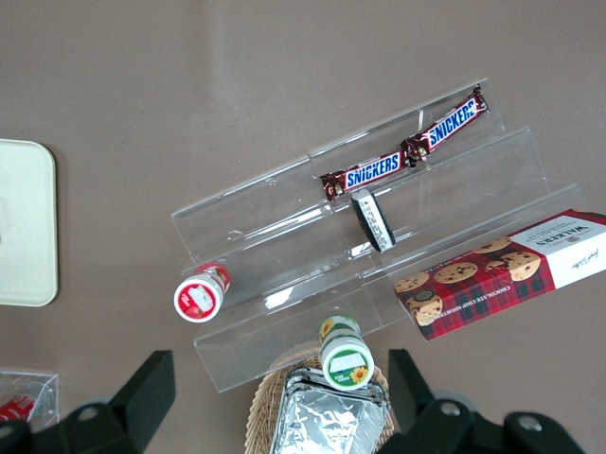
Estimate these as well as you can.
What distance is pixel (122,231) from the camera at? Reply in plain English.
578 millimeters from the camera.
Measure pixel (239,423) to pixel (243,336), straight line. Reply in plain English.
Straight line: 228 millimeters.
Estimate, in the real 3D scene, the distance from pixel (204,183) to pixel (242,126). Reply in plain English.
I get 103 millimeters.
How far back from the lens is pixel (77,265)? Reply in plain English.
Close to 584 millimeters.
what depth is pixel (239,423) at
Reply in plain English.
Maybe 631 millimeters.
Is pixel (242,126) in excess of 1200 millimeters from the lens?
No.
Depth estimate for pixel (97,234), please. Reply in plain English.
Maybe 578 millimeters.
